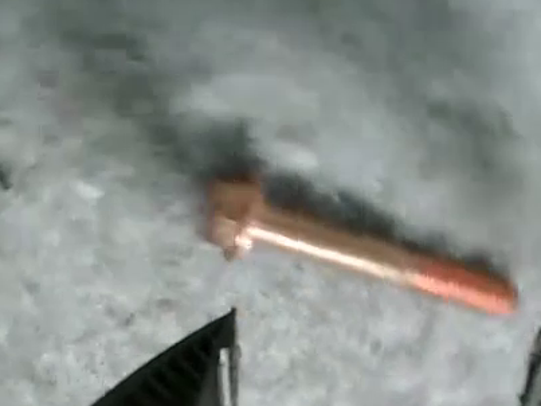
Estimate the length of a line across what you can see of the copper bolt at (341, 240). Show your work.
Actual size ≈ 6.1 cm
Edges: (210, 214), (466, 266)
Size in pixels = sqrt((466 - 210)^2 + (266 - 214)^2) = 261 px
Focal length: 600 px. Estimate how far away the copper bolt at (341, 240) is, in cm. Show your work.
Distance = focal length * actual size / size in pixels = 600 * 6.1 / 261 = 14.0 cm
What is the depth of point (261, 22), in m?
0.124
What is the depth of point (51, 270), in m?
0.144
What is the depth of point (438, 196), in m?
0.138
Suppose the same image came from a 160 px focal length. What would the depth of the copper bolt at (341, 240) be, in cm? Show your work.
Distance = focal length * actual size / size in pixels = 160 * 6.1 / 261 = 3.7 cm
